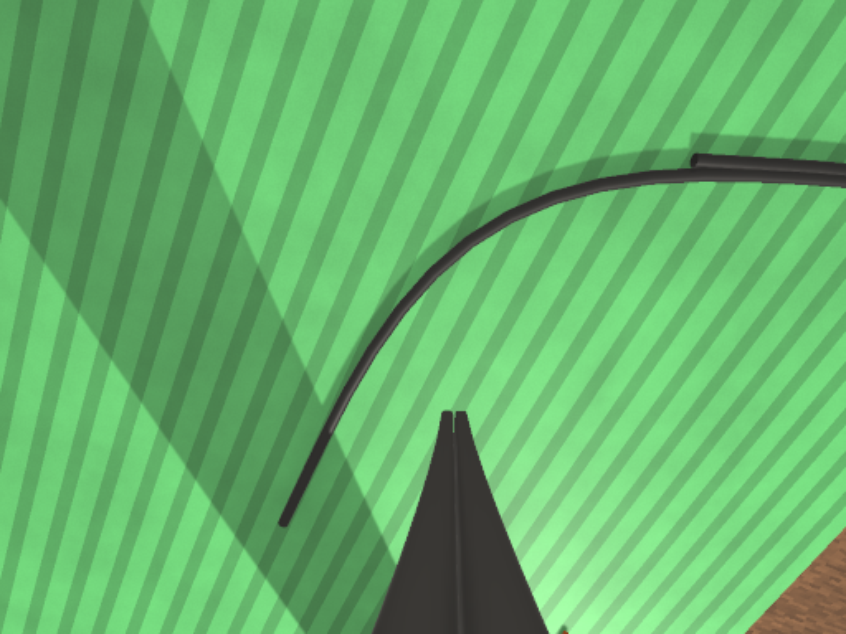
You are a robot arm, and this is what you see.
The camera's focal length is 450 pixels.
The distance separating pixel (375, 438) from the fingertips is 12.2 cm.
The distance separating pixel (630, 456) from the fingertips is 16.7 cm.
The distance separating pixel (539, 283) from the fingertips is 11.0 cm.
